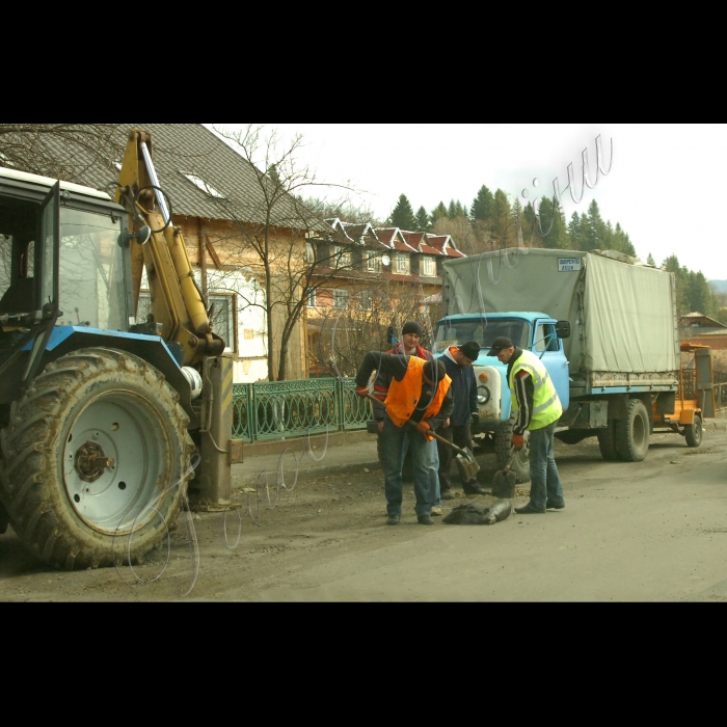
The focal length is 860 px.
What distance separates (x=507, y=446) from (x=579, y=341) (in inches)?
123

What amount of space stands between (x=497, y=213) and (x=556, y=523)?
578 inches

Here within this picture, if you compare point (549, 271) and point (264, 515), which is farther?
point (549, 271)

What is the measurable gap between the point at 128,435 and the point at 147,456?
227 millimetres

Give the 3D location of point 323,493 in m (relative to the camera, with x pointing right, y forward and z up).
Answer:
(-0.51, 11.04, -1.66)

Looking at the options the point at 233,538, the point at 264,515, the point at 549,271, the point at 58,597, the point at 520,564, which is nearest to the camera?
the point at 58,597

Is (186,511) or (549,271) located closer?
(186,511)

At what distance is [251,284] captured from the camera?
840 inches

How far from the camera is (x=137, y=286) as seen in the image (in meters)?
8.30

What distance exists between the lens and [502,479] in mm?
9852

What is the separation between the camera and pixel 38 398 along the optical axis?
19.1 feet

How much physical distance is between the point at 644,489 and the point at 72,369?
7516 millimetres

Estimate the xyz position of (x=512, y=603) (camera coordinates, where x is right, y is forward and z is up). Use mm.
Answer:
(905, 5254, -1461)

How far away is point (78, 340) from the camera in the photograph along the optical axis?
6547 millimetres

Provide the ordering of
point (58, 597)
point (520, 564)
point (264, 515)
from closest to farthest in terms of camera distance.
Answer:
1. point (58, 597)
2. point (520, 564)
3. point (264, 515)

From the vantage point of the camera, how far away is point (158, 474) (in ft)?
22.3

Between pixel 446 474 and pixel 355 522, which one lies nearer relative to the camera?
pixel 355 522

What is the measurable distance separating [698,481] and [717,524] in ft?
11.7

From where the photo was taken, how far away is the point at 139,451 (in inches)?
268

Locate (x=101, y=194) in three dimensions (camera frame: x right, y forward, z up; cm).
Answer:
(-214, 706, 138)

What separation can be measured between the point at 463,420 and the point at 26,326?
612 centimetres

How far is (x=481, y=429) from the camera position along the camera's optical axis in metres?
11.5

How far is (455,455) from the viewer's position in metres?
11.6
